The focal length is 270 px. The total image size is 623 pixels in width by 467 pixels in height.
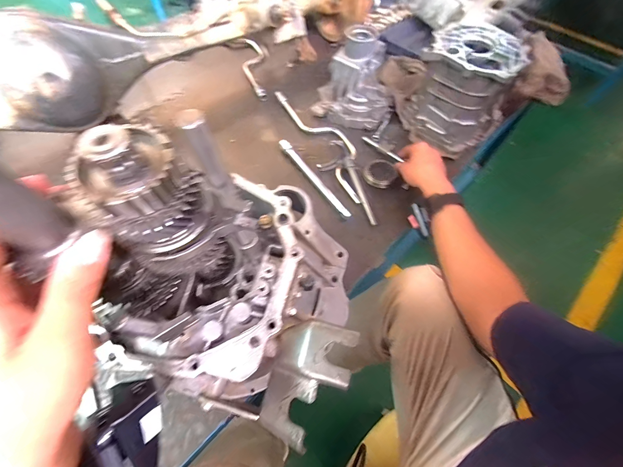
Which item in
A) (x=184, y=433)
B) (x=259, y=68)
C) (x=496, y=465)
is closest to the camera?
(x=496, y=465)

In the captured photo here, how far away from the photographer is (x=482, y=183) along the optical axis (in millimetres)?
1290

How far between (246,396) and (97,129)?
34.6 centimetres

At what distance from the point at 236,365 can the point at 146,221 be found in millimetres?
149

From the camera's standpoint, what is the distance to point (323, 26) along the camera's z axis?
828mm

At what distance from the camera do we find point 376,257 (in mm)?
514

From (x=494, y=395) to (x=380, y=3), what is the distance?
108.1 cm

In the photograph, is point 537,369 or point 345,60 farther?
point 345,60

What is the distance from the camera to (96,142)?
5.65 inches

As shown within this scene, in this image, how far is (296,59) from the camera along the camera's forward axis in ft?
2.566

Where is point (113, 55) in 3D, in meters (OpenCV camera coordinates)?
(-0.400, -0.359, 0.551)

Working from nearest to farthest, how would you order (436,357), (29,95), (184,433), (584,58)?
(184,433)
(436,357)
(29,95)
(584,58)

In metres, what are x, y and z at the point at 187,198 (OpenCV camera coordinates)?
(-0.083, -0.023, 0.183)

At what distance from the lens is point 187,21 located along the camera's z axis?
60.4 centimetres

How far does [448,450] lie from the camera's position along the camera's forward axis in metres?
0.397

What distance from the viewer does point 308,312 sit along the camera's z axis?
37.1cm

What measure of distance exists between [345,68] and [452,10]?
1.199 feet

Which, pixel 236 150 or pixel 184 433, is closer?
pixel 184 433

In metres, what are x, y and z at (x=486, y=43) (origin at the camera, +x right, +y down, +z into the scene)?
(0.354, -0.383, 0.552)

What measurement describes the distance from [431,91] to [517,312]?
0.472 metres

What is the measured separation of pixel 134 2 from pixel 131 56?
168.0cm

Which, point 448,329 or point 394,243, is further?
point 394,243

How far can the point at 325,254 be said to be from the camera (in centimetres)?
44.8
